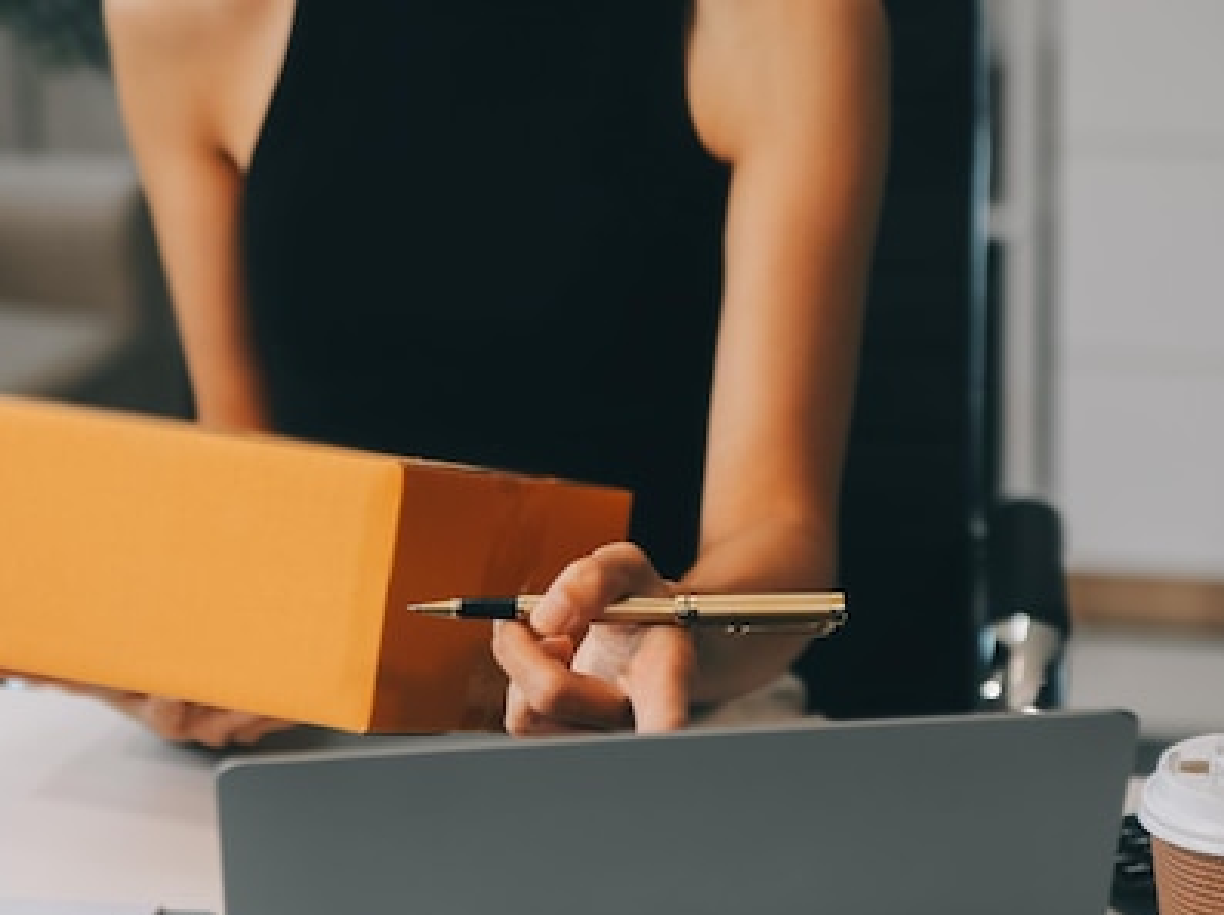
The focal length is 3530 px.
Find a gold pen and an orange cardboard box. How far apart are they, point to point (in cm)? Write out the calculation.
Gold pen: pixel (676, 611), depth ≈ 134.5 cm
Orange cardboard box: pixel (168, 556), depth ≈ 136.1 cm
Difference in the image plane ≈ 19.7 cm
Depth difference = 136.1 - 134.5 = 1.6 cm
Distance = √(difference in the image plane² + depth difference²) = √(19.7² + 1.6²) = 19.8 cm
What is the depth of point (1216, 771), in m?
1.263
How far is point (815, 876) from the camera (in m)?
1.189
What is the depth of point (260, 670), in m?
1.359
